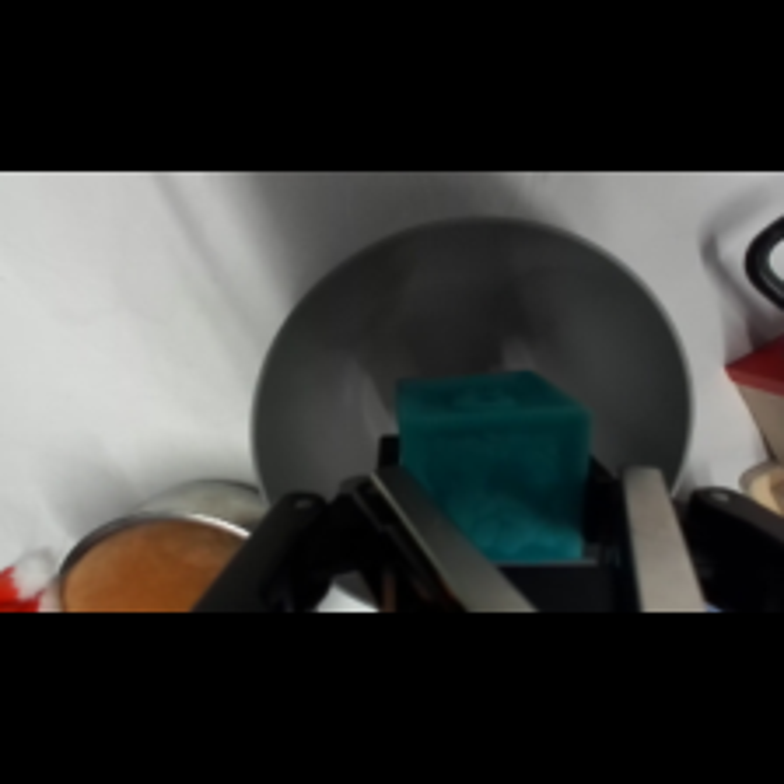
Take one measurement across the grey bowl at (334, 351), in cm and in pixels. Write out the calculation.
Real size ≈ 15.3 cm
Edge pixels: (263, 365), (675, 344)
Size in pixels = √((675 − 263)² + (365 − 344)²) = 413 px
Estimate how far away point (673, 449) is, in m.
0.173
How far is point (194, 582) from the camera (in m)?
0.183
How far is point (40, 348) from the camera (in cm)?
21.6
